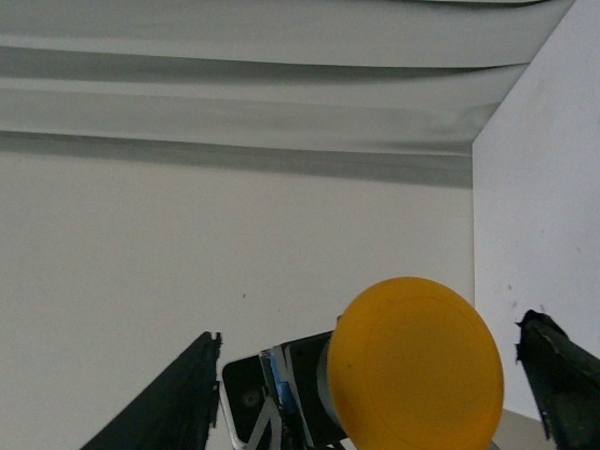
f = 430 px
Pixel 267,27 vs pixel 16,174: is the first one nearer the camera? yep
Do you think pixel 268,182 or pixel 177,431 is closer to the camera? pixel 177,431
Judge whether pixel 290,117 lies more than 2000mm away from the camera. nope
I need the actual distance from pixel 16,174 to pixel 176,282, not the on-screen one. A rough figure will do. 376mm
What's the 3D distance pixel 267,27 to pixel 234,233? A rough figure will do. 370mm
